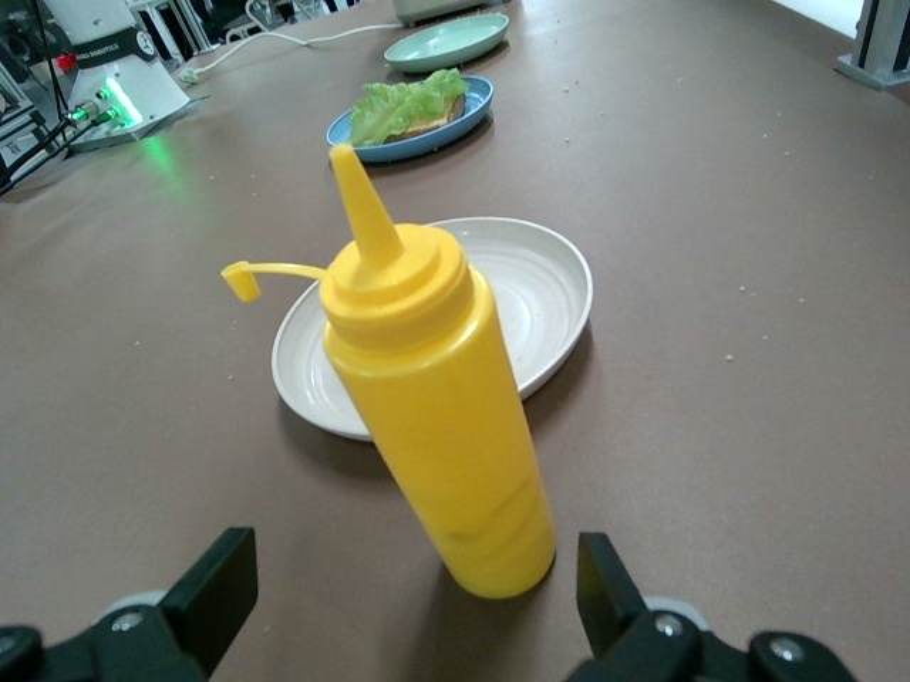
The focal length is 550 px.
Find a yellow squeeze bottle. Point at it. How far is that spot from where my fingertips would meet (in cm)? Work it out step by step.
Where the fingertips would meet: at (422, 543), depth ≈ 16.4 cm
Yellow squeeze bottle: at (435, 411), depth ≈ 13.8 cm
Ahead = object depth - fingertip depth = 13.8 - 16.4 = -2.6 cm
Right of the fingertips ≈ 0.5 cm
Down from the fingertips ≈ -4.3 cm
Distance = sqrt(ahead^2 + right^2 + down^2) = sqrt((-2.6)^2 + 0.5^2 + (-4.3)^2) = 5.0 cm
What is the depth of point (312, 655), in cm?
21.7
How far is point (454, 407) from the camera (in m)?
0.139
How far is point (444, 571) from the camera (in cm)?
23.0
